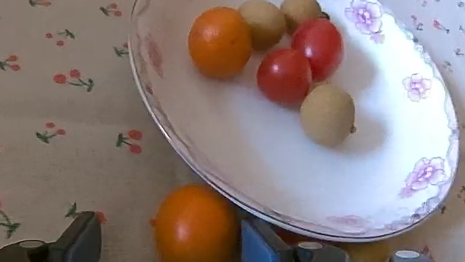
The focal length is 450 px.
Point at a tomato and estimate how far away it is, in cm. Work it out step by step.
Location: (285, 70)
Edge pixels: (277, 102), (291, 48)
Size in the image = √((291 − 277)² + (102 − 48)²) = 56 px
Physical size ≈ 2.7 cm
Distance = focal length × physical size / size in the image = 450 × 2.7 / 56 = 21.7 cm
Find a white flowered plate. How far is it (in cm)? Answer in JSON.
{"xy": [390, 175], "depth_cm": 21.0}
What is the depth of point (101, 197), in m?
0.182
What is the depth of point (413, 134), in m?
0.223
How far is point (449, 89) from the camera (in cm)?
28.2
